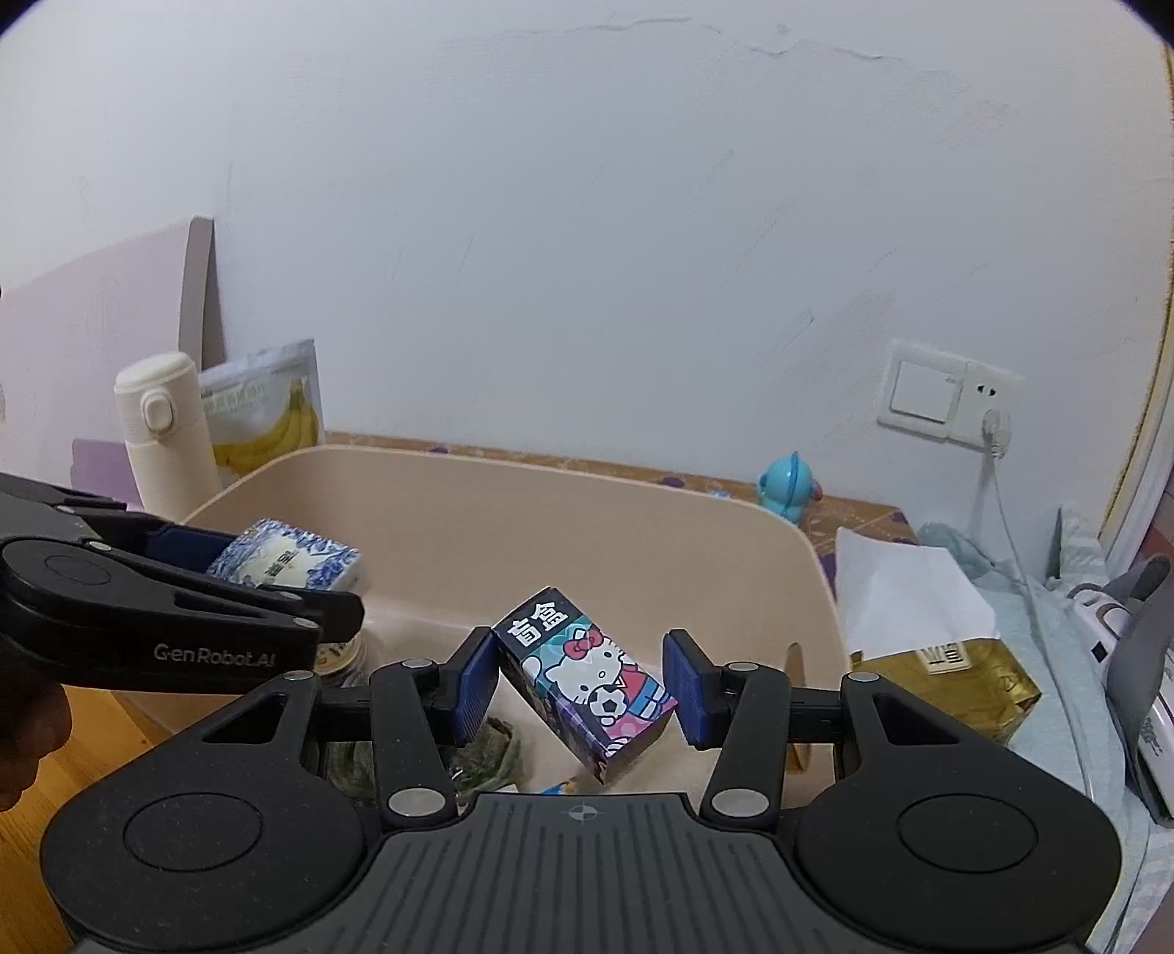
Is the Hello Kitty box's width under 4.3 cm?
Yes

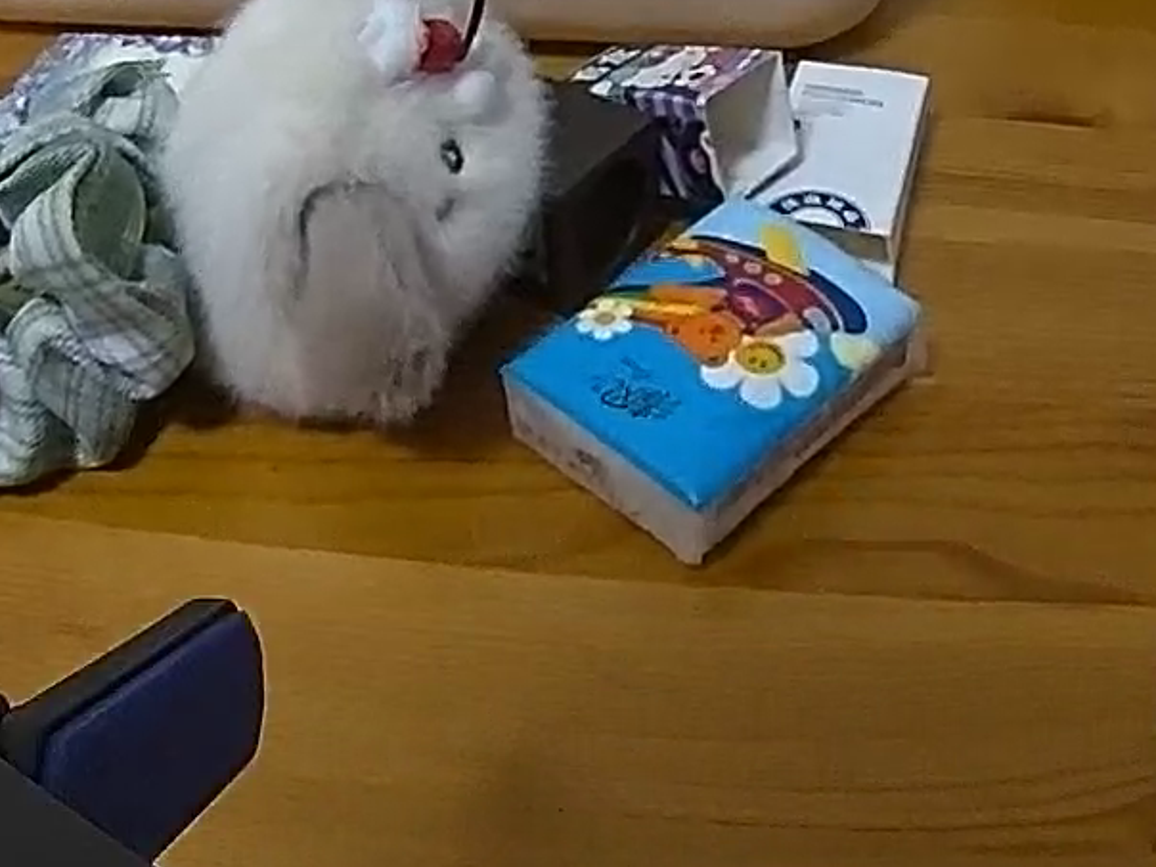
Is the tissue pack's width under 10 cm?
Yes

